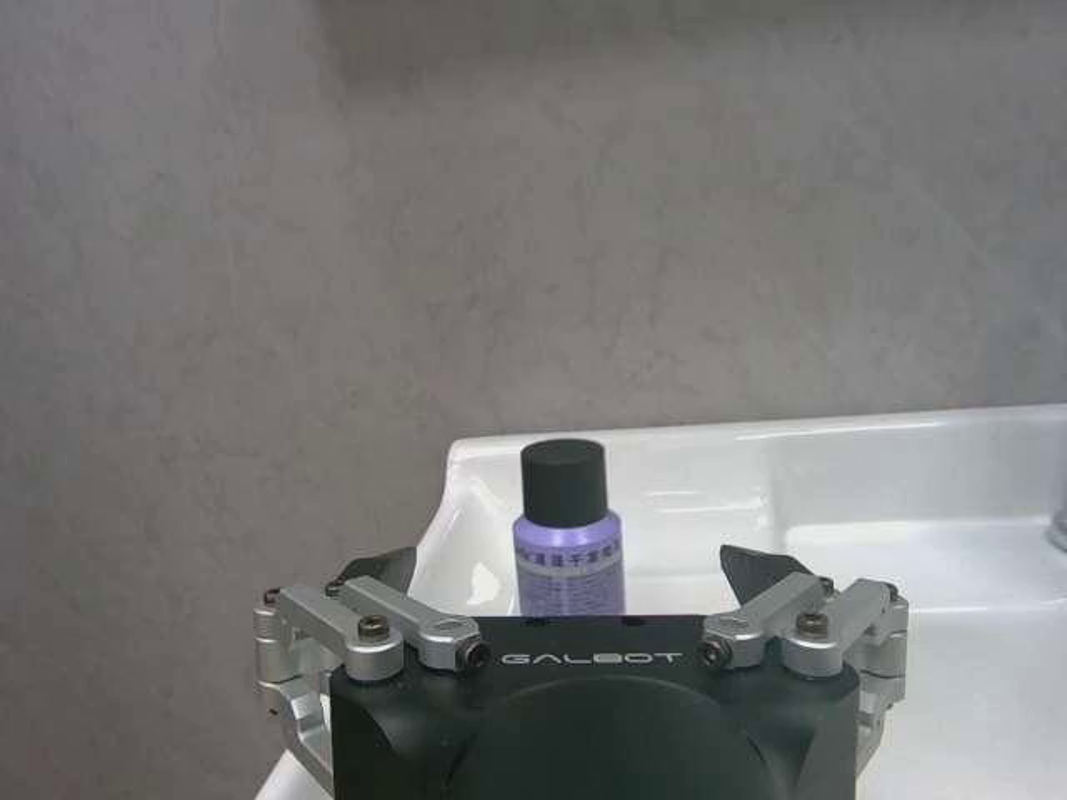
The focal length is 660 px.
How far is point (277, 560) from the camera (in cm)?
52.5
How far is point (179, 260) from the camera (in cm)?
47.0
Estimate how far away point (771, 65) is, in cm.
39.2
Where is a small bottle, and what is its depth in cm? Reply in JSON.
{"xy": [569, 537], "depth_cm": 24.2}
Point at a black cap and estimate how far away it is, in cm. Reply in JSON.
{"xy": [564, 484], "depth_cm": 24.0}
